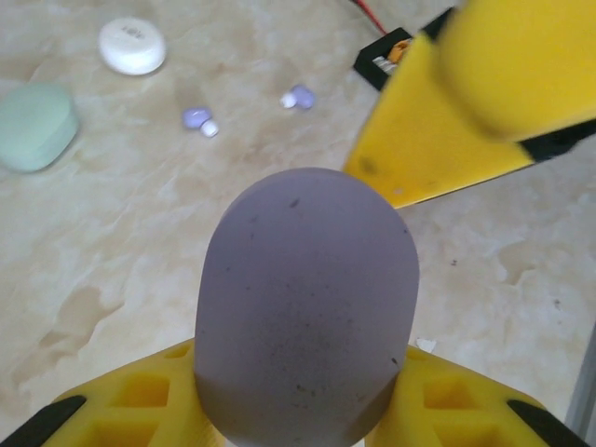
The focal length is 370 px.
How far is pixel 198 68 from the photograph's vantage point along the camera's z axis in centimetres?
30.2

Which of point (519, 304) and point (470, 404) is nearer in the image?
point (470, 404)

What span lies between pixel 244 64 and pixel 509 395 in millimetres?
313

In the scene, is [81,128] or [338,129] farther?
[338,129]

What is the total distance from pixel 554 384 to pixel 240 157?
0.273 m

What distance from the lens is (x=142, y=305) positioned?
21.8cm

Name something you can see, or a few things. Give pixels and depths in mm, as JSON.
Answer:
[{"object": "tiny lilac plastic earbud", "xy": [198, 120], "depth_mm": 268}, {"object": "round white case", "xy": [132, 45], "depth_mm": 272}, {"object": "matte lilac pebble-shaped charging case", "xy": [307, 307], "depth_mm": 62}, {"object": "pale marbled desk", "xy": [140, 279], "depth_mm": 224}, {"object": "mint-green pebble case", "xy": [35, 126], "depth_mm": 225}]

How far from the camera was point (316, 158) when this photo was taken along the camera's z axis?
0.288m

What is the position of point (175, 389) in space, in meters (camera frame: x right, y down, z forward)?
(-0.020, 0.029, 0.064)

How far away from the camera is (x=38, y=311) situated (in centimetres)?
20.6

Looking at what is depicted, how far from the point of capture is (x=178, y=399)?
6.1 centimetres

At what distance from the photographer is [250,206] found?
0.063 meters

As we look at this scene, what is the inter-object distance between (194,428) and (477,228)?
0.286m

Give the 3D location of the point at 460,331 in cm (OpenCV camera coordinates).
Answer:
(11.7, 7.2, 25.2)

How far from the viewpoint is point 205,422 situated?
6.8 centimetres

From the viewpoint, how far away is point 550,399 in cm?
24.5

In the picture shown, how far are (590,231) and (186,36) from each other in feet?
1.277

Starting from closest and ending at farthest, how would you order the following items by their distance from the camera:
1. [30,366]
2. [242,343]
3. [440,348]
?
[242,343] → [30,366] → [440,348]
